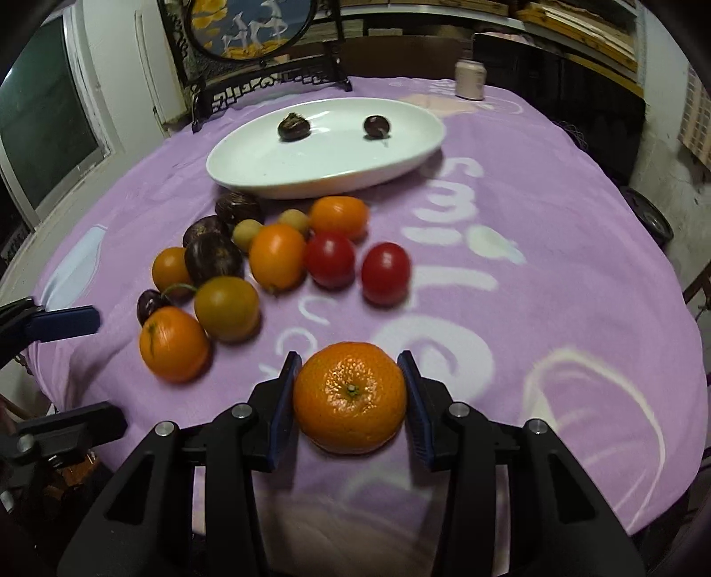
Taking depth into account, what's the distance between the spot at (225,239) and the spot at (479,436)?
~18 cm.

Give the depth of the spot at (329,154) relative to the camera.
~26 cm.

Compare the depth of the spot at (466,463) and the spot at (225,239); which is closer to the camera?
The spot at (466,463).

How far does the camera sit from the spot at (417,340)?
~14 cm.

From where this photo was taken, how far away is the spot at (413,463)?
~9 cm.

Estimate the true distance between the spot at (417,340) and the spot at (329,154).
~22 cm.

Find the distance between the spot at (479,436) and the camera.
~6 cm.

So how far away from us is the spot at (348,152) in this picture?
~26 cm.

